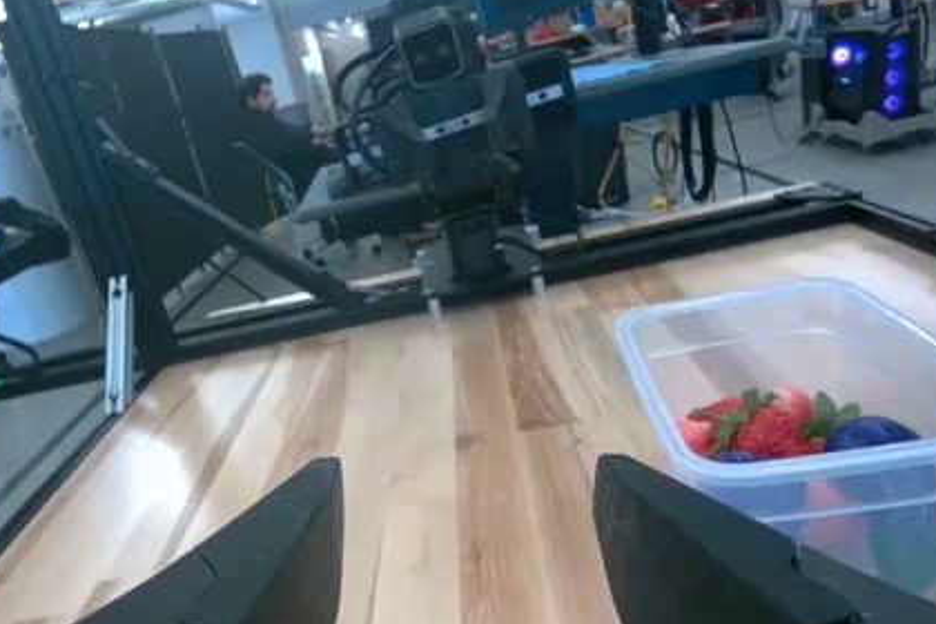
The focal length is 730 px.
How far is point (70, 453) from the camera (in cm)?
62.9
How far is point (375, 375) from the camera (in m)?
0.638
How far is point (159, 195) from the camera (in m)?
0.728
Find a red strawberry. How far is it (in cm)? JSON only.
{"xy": [772, 433], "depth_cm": 33.5}
